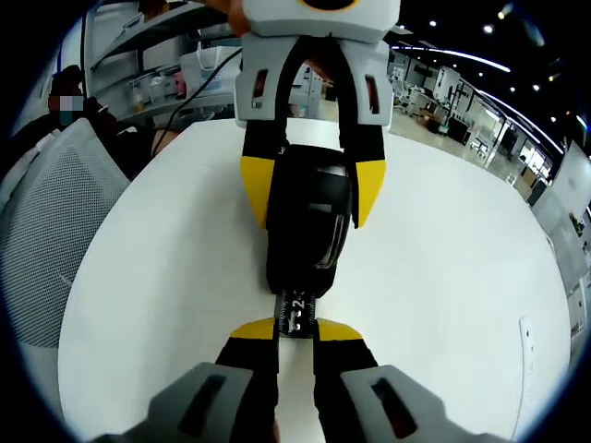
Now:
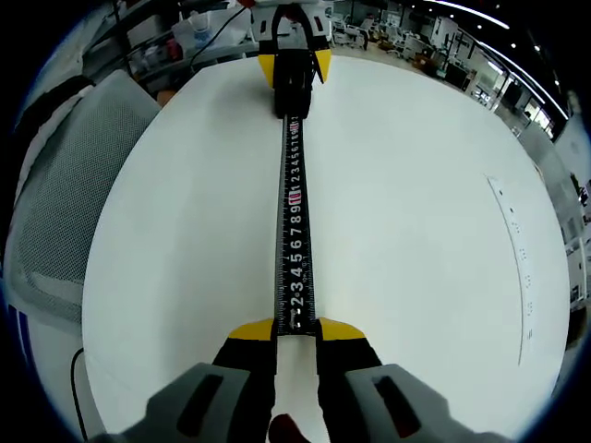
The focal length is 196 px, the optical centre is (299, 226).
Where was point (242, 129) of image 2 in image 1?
[212, 301]
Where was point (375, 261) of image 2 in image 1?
out of view
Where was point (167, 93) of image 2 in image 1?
[168, 134]
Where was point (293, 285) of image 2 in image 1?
moved
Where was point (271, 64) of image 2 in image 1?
[262, 186]
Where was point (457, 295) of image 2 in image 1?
out of view
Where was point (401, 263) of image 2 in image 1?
out of view
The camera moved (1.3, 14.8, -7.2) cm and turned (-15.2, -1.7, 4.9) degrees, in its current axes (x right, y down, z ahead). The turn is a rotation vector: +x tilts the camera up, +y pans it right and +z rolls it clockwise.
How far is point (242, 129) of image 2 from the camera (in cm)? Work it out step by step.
Match in image 1: (212, 301)
Lens distortion: too large to triangulate
Depth by eye ≈ 21.6 cm
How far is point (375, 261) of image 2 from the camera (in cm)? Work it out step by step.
Match in image 1: out of view, so can't triangulate
Depth by eye ≈ 14.9 cm
